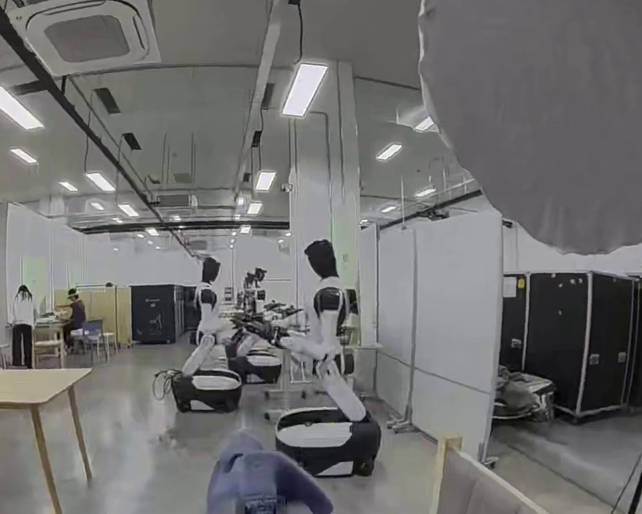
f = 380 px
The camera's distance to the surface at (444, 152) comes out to 825 cm.
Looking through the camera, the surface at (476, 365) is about 246 cm away.
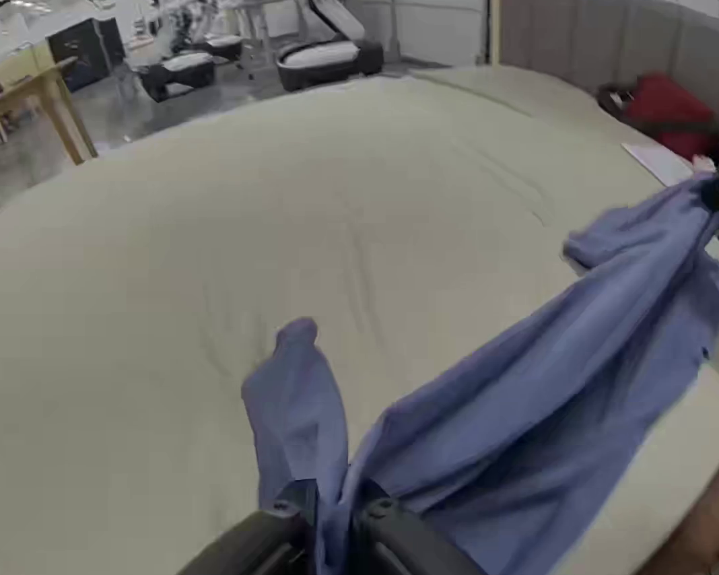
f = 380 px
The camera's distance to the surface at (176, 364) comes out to 32 cm.
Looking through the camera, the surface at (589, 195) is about 52 cm away.
